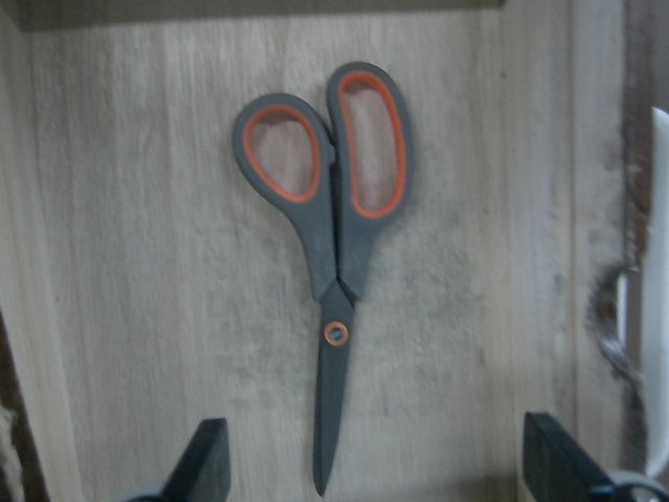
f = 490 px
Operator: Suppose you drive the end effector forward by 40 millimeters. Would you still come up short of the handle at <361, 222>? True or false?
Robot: true
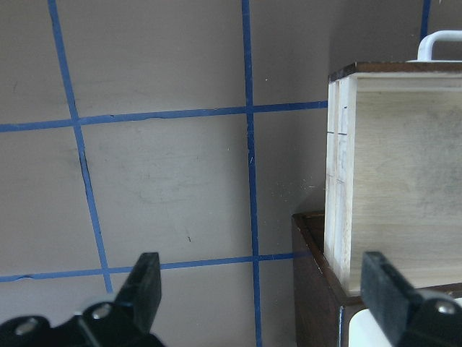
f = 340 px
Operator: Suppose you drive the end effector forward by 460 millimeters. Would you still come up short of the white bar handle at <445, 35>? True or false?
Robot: false
